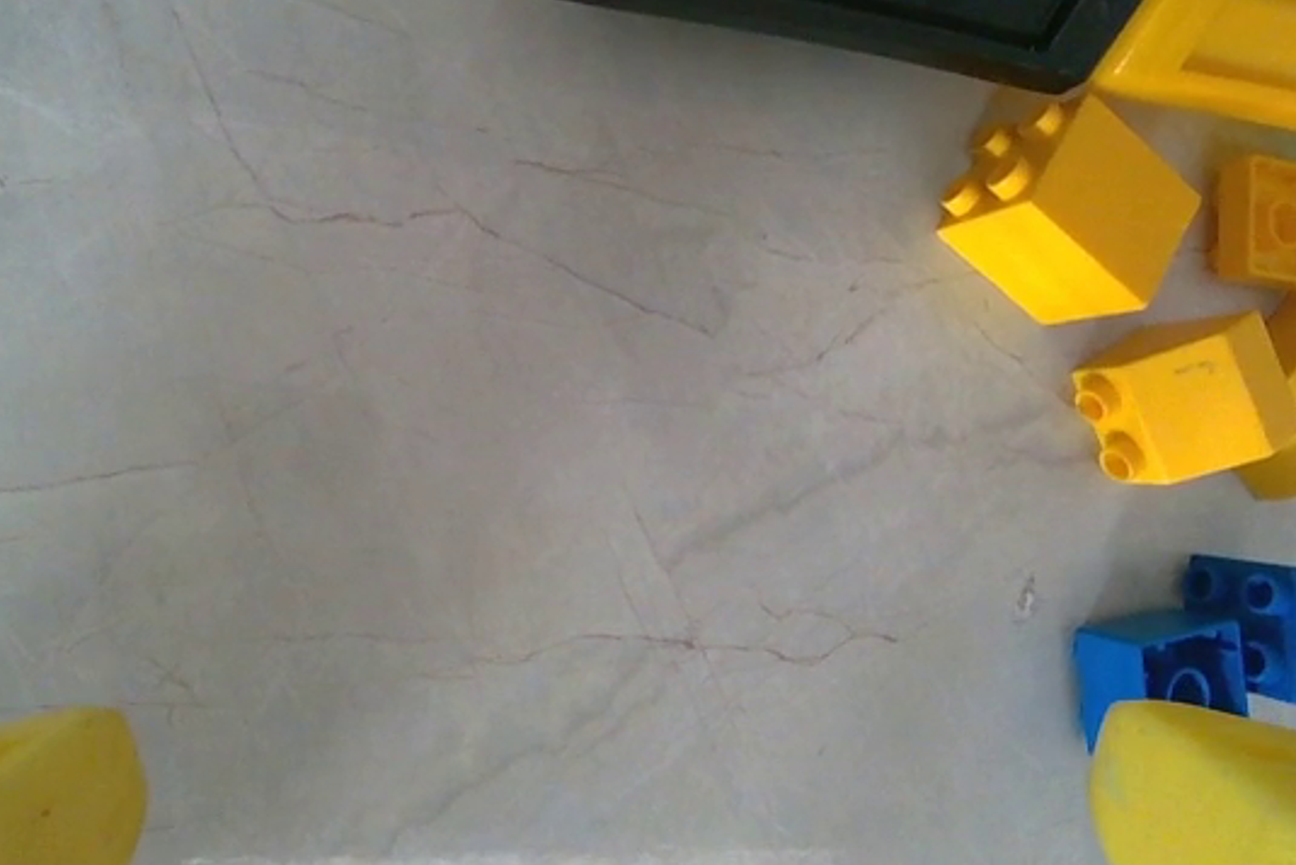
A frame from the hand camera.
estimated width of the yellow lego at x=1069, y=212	5.1 centimeters
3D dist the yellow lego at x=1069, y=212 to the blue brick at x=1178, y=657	10.8 centimeters
